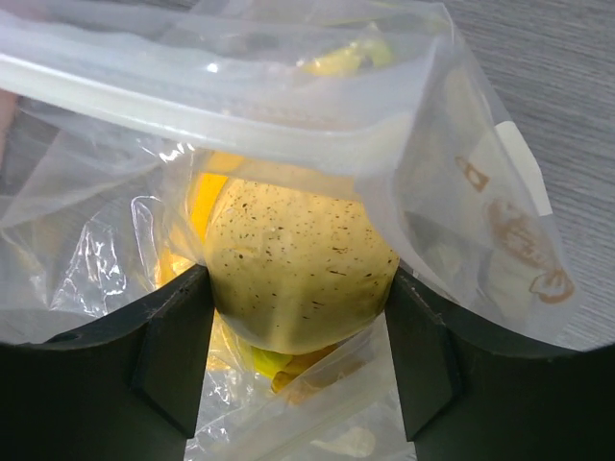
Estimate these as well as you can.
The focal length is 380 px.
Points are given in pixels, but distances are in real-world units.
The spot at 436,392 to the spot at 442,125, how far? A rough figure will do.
154 millimetres

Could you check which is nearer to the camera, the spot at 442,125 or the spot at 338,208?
The spot at 338,208

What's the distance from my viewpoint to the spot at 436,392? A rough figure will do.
87 millimetres

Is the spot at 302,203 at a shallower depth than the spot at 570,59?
Yes

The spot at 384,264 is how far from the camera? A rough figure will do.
119 millimetres

